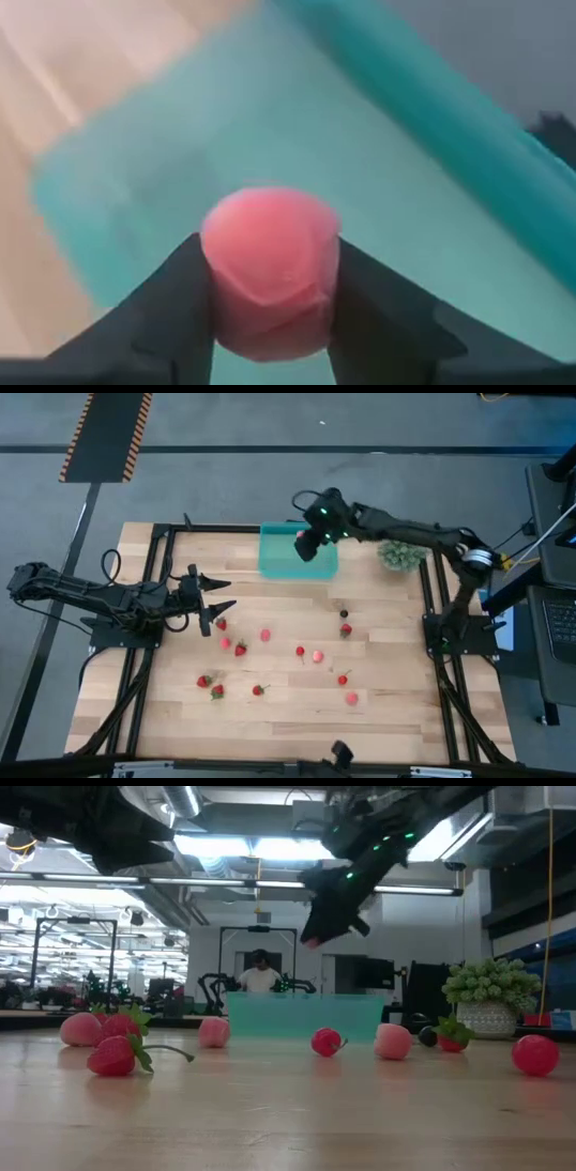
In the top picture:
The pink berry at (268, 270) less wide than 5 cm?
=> Yes.
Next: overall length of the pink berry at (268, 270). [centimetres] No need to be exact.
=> Probably 3 cm.
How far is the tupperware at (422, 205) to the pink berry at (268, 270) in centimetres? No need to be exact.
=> Just about 20 cm.
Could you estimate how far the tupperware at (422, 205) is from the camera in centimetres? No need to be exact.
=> 26 cm.
